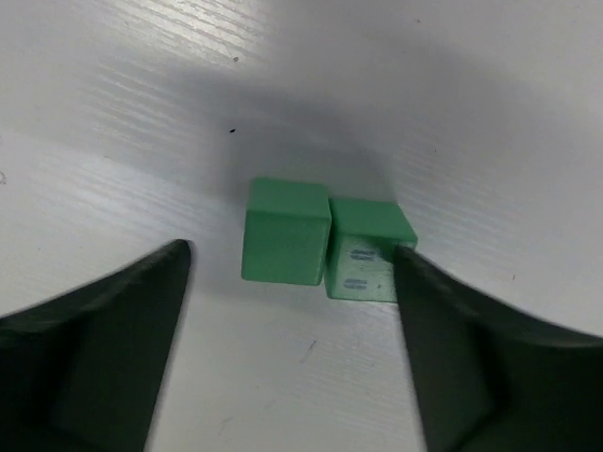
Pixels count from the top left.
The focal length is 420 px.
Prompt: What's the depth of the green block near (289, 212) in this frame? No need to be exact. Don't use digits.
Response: six inches

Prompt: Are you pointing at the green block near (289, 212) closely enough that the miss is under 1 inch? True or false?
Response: true

